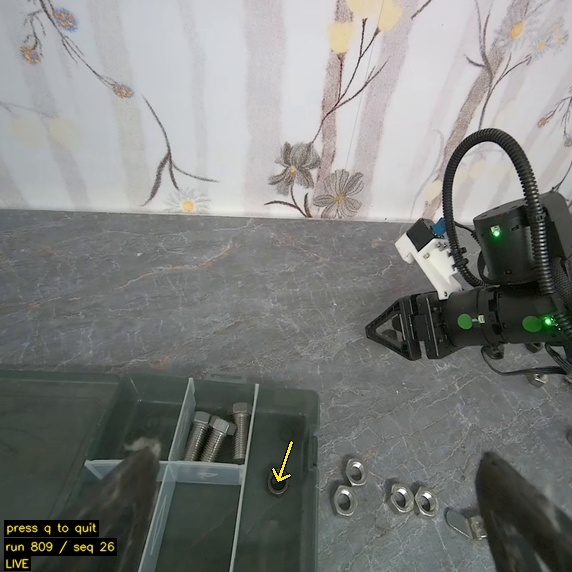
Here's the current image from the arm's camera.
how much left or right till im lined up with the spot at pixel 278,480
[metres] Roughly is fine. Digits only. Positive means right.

-0.03

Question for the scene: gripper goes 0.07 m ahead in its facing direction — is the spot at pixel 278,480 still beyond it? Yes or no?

yes

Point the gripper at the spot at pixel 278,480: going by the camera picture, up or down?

down

